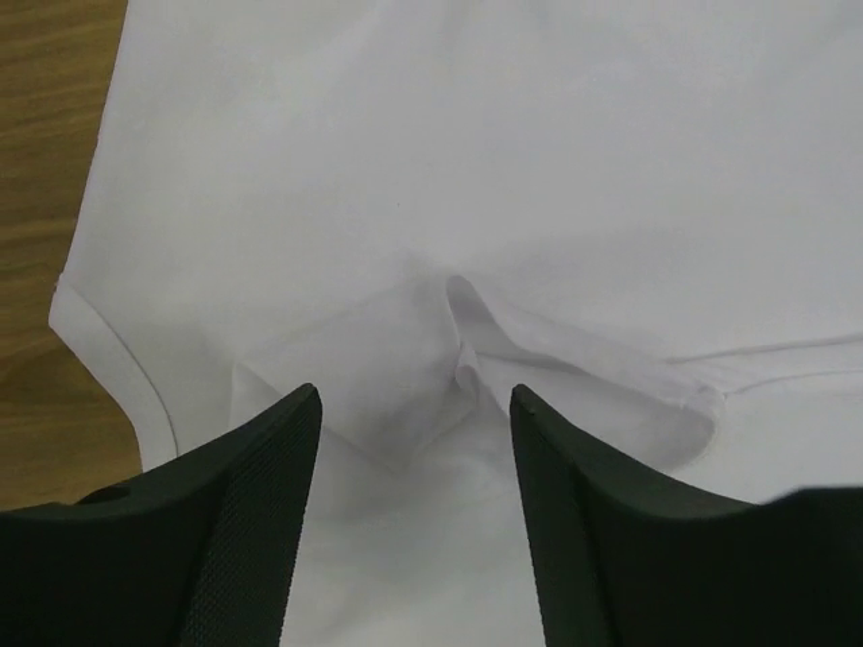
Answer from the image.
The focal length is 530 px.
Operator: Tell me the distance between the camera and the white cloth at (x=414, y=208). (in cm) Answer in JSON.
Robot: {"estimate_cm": 19.6}
